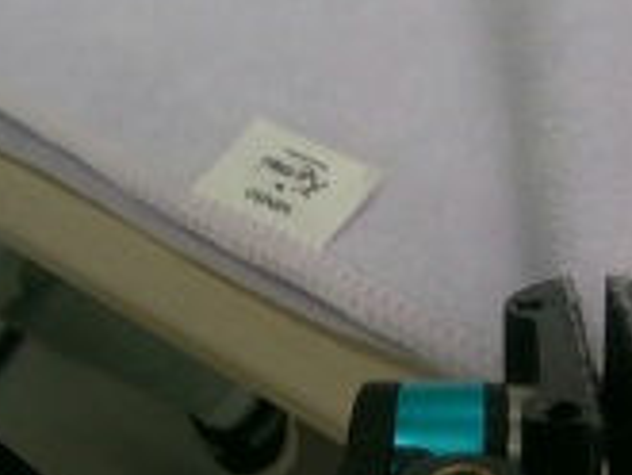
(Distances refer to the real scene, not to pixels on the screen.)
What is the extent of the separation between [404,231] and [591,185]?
0.121 ft

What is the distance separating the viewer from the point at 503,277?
0.15m

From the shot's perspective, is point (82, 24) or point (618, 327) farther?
point (82, 24)

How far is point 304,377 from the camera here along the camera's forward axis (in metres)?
0.16

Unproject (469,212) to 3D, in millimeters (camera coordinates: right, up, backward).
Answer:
(30, 5, -160)

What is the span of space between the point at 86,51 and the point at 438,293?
11.1 centimetres

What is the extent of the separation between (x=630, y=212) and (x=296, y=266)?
0.209 feet

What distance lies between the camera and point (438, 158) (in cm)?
16.9

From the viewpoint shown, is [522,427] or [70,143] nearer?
[522,427]

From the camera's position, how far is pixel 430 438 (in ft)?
0.26

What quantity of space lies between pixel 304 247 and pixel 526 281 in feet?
0.15

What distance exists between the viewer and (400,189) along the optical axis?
168 millimetres

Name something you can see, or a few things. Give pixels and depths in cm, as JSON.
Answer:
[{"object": "label", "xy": [285, 185], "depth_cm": 17.6}]

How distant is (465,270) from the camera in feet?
0.49

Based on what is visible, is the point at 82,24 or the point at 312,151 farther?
the point at 82,24

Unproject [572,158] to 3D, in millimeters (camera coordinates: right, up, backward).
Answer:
(49, 15, -156)

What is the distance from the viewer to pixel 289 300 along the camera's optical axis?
166mm

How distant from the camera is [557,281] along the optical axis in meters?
0.11
